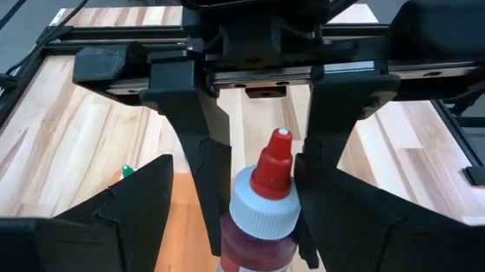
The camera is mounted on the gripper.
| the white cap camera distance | 3.9 inches |
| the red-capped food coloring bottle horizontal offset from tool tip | 0.3 inches right |
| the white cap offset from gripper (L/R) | 0.4 inches right |
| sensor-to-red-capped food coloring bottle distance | 4.1 inches |
